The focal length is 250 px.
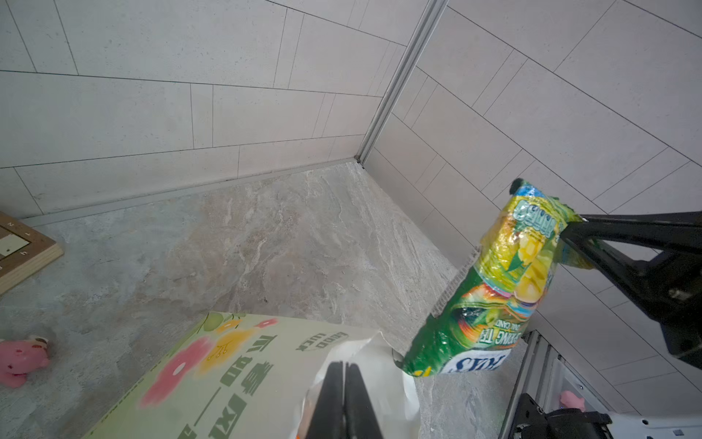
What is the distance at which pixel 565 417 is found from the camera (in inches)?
15.40

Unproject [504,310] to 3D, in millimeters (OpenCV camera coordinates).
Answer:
(100, 43, 148)

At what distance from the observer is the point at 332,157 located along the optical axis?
82.7cm

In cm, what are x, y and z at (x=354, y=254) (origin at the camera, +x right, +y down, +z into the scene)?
(3.6, 4.7, 59.0)

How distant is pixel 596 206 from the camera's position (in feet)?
1.78

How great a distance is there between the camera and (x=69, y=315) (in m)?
0.33

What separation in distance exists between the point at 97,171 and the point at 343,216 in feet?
1.60

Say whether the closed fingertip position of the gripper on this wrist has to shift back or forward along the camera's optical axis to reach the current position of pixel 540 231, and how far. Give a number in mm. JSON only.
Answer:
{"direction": "forward", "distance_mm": 66}

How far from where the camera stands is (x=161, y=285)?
0.39 m

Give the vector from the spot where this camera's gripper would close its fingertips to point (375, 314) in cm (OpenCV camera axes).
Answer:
(7.6, 10.6, 41.7)

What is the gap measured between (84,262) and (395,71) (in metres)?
0.81

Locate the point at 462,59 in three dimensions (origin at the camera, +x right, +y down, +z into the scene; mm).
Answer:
(313, -415, 624)

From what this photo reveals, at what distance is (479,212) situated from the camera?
701 mm

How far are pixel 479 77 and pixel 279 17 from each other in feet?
1.61

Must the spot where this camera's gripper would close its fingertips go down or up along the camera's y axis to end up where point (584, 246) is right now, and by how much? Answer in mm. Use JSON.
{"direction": "up", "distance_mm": 42}

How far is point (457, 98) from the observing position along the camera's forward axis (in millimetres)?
657

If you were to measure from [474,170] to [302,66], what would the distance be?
1.670 ft

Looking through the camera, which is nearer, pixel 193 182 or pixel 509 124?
pixel 193 182

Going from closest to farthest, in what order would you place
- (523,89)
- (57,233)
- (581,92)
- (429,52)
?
1. (57,233)
2. (581,92)
3. (523,89)
4. (429,52)

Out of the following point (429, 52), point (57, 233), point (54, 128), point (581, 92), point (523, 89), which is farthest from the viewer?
point (429, 52)

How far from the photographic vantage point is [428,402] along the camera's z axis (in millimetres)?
443

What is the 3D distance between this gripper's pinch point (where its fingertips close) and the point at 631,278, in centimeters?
23.4

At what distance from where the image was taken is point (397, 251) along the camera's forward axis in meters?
0.66

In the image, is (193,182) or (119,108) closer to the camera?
(119,108)

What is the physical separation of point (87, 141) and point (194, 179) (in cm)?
18.0

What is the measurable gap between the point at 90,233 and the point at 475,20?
0.89 meters

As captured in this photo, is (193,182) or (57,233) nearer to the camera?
(57,233)
